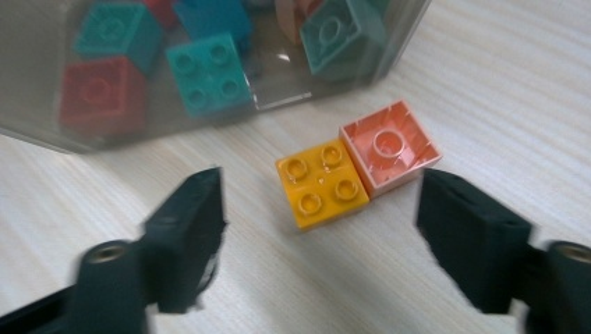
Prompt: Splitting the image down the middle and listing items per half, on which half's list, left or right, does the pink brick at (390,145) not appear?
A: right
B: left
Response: B: left

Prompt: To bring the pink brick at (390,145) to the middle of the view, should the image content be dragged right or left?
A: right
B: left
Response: B: left

